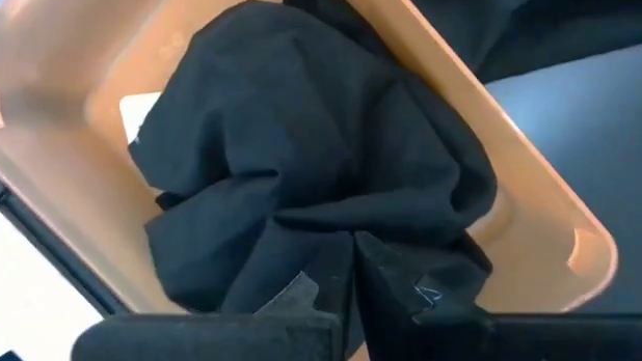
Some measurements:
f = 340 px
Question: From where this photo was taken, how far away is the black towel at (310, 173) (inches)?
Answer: 5.0

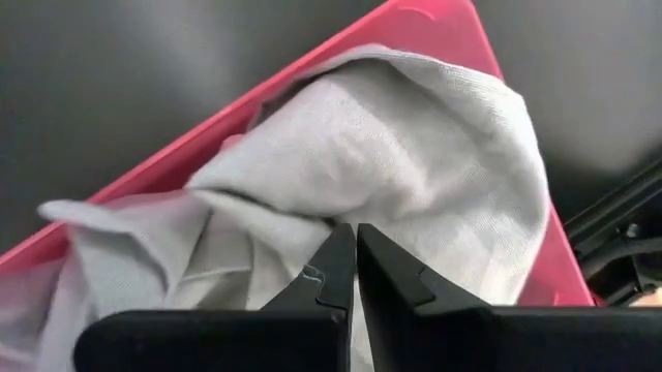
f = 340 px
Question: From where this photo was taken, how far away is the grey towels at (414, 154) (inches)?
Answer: 4.4

